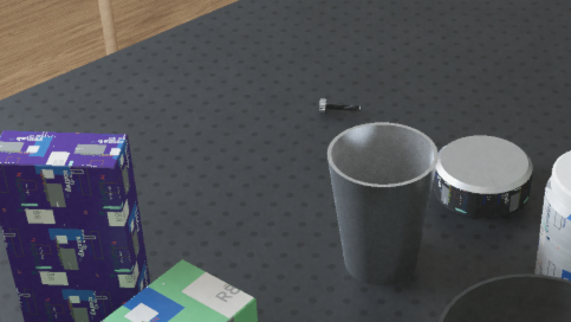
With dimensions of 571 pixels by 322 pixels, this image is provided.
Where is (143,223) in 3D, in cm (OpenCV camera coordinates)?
(-12.2, 5.4, 95.2)

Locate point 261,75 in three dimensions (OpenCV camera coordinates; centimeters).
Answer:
(-2.5, -8.9, 114.3)

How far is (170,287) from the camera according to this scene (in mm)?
769

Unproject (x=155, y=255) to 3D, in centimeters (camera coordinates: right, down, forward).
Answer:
(-10.8, 7.8, 91.6)

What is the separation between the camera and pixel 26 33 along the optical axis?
268.3 cm

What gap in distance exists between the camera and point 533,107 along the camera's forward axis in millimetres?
1075

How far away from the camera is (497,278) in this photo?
78.8cm

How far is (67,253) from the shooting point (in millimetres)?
790

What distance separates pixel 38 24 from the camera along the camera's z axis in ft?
8.92

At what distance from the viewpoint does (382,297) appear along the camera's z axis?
86.3 centimetres

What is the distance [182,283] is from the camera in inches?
30.36

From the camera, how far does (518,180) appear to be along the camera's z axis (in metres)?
0.92
